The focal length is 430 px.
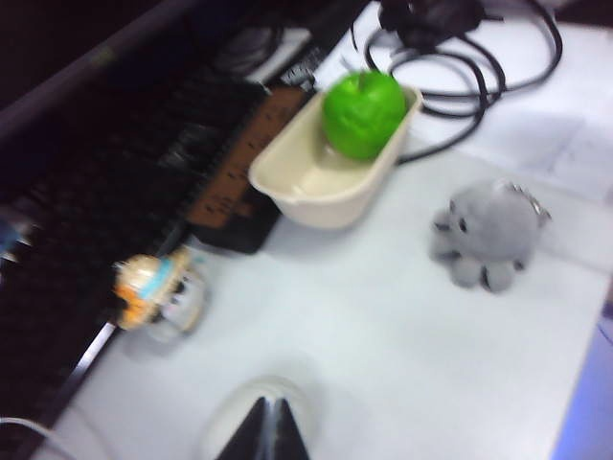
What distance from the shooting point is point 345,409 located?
29.7cm

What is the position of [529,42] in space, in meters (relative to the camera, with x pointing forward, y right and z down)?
(0.508, 0.249, -0.219)

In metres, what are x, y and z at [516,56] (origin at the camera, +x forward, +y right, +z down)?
(0.498, 0.230, -0.199)

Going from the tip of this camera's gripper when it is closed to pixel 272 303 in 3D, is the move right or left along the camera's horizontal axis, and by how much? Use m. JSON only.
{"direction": "left", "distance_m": 0.026}

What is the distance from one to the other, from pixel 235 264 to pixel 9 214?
26.9 centimetres

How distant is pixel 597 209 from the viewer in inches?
13.78

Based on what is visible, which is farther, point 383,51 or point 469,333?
point 383,51

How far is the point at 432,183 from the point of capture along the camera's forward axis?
40.6cm

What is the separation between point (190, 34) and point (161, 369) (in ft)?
1.50

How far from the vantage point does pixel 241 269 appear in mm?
393

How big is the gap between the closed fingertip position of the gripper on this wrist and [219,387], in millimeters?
253

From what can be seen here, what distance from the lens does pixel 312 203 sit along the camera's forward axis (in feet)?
1.10

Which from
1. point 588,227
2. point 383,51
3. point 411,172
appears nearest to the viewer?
point 588,227

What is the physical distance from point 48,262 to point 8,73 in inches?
6.30

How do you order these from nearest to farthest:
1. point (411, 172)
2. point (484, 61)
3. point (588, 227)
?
1. point (588, 227)
2. point (411, 172)
3. point (484, 61)

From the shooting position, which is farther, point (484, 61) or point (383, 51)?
point (383, 51)

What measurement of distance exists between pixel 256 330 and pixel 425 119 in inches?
11.13

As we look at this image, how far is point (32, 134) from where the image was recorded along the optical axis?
0.49 metres

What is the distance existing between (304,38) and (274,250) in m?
0.38

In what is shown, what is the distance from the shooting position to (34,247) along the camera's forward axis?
399 millimetres

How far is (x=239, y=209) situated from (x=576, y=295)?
274mm

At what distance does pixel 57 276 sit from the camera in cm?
37.8

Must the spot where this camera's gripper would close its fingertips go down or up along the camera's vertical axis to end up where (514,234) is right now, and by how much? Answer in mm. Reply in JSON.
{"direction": "up", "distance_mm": 36}

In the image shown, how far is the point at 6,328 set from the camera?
0.35m

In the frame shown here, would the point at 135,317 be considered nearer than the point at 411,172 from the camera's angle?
Yes

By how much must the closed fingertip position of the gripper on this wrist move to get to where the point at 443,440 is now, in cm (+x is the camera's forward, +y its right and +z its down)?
(17.8, 9.0, 9.3)

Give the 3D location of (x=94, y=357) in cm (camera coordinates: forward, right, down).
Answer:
(35.3, -17.8, 10.2)
